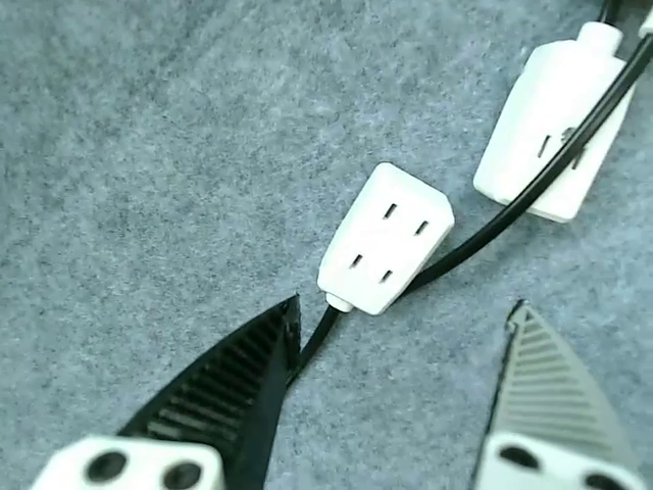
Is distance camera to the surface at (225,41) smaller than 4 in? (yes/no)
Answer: no
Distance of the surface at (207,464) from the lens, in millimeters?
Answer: I'd estimate 72 mm.
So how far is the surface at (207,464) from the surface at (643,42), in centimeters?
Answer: Roughly 14.8 cm in a straight line.
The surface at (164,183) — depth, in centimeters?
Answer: It's about 16.7 cm away.
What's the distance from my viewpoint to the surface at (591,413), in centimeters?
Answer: The camera is 8.4 cm from the surface at (591,413).
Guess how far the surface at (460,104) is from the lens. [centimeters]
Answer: About 15.1 cm.
